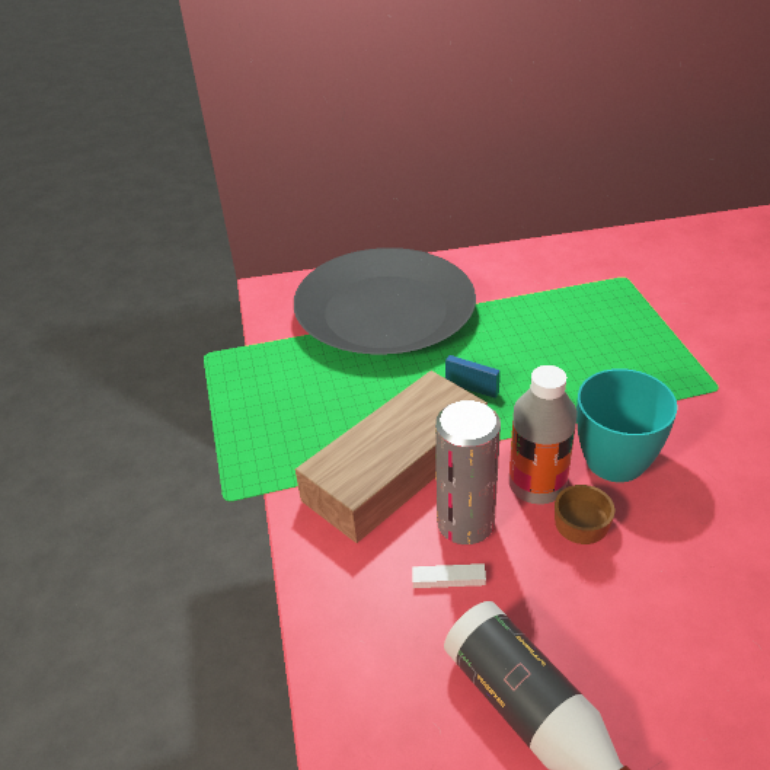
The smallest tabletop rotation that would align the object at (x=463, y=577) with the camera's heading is 87°.
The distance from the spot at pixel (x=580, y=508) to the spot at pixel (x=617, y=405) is 12 cm.
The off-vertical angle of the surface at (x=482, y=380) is 0°.
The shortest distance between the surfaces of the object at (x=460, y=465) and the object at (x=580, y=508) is 5 cm.
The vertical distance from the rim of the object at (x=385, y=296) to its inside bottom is 2 cm.
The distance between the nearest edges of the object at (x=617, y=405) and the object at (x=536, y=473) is 1 cm.
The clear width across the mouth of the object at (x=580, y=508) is 5 cm.
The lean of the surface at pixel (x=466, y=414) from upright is 90°.
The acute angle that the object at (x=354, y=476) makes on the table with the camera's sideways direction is 45°.
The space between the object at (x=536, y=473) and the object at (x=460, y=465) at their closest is 3 cm.
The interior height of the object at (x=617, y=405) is 7 cm.
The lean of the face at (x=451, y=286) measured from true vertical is 60°.
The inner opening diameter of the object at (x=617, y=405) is 9 cm.
